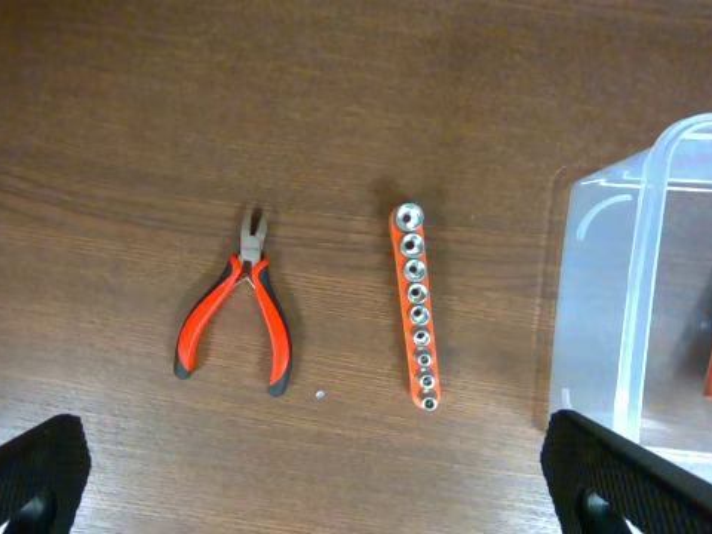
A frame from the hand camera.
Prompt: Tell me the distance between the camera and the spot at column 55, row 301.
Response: 28.9 centimeters

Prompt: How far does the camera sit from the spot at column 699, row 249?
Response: 30.2 centimeters

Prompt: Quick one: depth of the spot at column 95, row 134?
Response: 28.8 centimeters

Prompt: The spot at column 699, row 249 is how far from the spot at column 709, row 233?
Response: 1.1 centimeters

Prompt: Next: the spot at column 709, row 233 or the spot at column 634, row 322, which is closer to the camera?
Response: the spot at column 634, row 322

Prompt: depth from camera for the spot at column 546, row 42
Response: 29.6 centimeters

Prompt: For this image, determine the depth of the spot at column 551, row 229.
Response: 29.8 centimeters

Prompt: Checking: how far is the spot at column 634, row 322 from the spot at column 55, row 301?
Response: 31.5 centimeters

